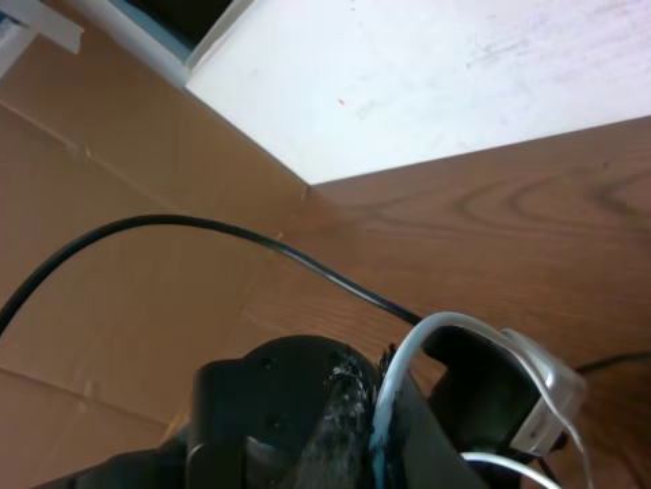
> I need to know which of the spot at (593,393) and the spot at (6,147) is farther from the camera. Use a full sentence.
Between the spot at (593,393) and the spot at (6,147), the one lying at greater depth is the spot at (6,147).
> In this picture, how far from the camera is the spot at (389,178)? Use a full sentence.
The picture puts the spot at (389,178) at a depth of 795 millimeters.
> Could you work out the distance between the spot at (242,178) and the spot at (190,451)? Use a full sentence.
The direct distance between the spot at (242,178) and the spot at (190,451) works out to 877 millimeters.
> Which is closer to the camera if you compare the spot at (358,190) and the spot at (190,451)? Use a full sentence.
Weighing the spot at (358,190) against the spot at (190,451) for camera distance, the nearer is the spot at (190,451).
